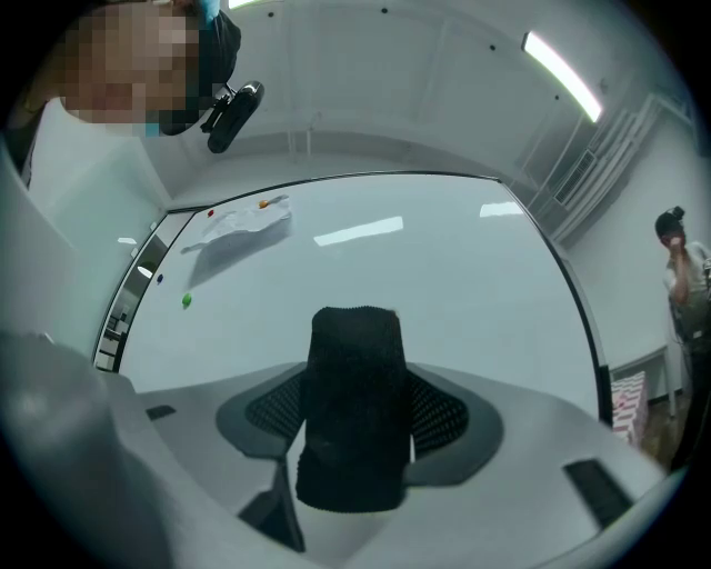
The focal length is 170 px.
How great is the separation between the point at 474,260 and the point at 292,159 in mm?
1896

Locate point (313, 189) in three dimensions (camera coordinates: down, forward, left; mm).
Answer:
(-251, 425, 112)

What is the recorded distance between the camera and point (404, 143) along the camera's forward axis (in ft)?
4.226

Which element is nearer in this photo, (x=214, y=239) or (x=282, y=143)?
(x=214, y=239)

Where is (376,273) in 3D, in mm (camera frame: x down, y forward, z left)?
(-9, 254, -33)

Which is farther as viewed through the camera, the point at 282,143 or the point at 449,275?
the point at 282,143

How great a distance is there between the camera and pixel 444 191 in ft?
1.151

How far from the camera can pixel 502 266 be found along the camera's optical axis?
0.228 metres

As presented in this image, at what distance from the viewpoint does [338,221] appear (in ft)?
1.090

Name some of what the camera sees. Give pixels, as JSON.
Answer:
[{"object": "felt block", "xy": [353, 378]}]

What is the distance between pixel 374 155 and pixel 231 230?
1.667 meters

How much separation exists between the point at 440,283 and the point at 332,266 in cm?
17.0

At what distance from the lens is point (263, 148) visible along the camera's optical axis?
5.203 feet

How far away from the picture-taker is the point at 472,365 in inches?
6.53

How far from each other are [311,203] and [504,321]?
44.7cm

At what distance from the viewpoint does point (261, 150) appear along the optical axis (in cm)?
157.5

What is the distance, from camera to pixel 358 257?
0.276 meters
